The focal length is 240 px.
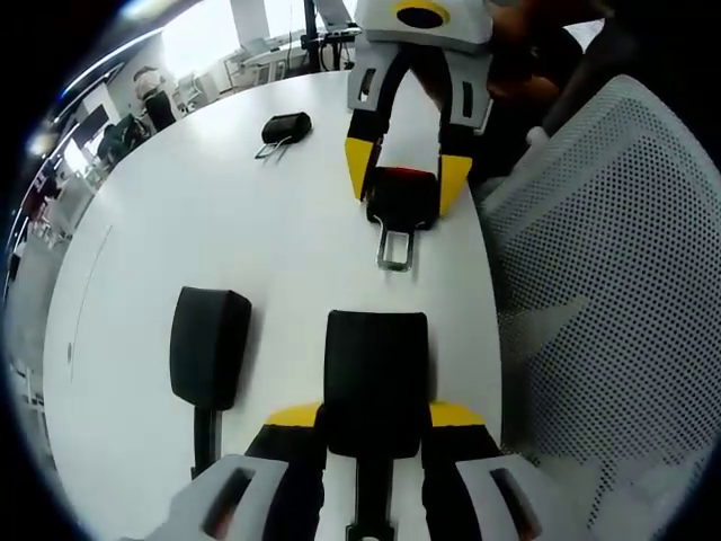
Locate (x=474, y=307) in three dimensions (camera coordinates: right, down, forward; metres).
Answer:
(0.068, 0.014, 0.146)

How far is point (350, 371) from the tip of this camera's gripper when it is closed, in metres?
0.027

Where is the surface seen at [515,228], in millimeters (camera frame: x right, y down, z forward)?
(111, -44, 155)

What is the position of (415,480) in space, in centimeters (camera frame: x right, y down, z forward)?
(2.6, 11.4, 10.3)

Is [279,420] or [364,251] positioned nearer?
[279,420]

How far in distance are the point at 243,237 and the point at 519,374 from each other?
0.777 ft

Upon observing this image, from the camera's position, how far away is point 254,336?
14.1cm

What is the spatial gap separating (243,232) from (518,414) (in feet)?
0.842

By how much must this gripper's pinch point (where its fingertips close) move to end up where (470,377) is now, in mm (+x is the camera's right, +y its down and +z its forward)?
(57, -3, 13)

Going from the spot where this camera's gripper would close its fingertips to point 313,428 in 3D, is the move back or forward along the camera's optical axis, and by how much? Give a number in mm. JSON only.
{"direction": "back", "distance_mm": 39}

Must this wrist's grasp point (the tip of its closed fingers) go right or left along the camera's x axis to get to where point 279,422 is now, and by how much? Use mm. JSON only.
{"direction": "left", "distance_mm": 40}

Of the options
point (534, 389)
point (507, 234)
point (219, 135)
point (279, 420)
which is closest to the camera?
point (279, 420)

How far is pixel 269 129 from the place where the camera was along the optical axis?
217 millimetres

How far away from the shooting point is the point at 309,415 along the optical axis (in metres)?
0.087

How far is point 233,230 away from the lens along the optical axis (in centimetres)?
17.7

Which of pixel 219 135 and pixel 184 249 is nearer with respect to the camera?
pixel 184 249

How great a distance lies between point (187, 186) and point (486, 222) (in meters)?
0.335

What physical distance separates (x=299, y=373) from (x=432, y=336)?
83mm

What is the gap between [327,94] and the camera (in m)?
0.294

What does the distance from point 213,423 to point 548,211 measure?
0.266 m

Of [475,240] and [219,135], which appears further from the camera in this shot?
[219,135]

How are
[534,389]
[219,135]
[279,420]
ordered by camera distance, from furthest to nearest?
[219,135], [534,389], [279,420]

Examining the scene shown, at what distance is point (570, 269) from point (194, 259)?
28.6 cm

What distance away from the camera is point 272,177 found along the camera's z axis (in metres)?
0.202

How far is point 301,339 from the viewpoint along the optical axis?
5.51 inches

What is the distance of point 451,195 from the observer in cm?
15.6

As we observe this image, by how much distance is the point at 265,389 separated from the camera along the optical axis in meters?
0.127
